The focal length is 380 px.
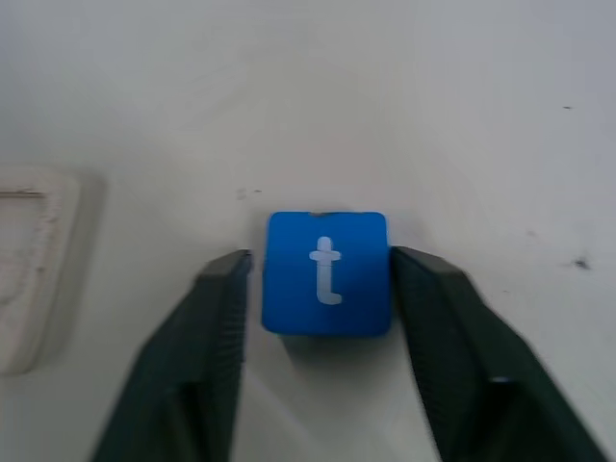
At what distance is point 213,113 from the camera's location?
14.0cm

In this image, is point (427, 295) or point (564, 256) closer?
point (427, 295)

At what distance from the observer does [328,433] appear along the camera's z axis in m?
0.097

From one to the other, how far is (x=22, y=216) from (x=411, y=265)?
12.1cm

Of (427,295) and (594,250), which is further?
(594,250)

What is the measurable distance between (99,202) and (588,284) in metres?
0.154

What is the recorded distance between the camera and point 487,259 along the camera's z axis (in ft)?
0.375

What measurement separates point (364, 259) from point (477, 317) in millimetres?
37

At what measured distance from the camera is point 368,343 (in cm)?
10.6

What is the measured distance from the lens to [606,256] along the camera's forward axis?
0.112m

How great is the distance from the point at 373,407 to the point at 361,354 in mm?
14

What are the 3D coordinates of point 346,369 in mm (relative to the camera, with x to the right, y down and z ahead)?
(12, 38, 103)

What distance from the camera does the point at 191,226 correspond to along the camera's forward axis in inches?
4.84

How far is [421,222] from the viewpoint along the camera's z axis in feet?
0.387

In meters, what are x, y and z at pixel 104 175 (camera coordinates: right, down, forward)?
(-0.068, -0.019, 0.130)

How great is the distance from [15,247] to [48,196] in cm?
1.9

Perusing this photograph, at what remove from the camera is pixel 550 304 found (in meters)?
0.109

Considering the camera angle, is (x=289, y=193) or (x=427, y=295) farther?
(x=289, y=193)

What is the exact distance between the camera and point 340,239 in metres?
0.102

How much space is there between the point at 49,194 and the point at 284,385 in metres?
0.097

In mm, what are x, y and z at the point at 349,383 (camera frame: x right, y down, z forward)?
(13, 41, 101)
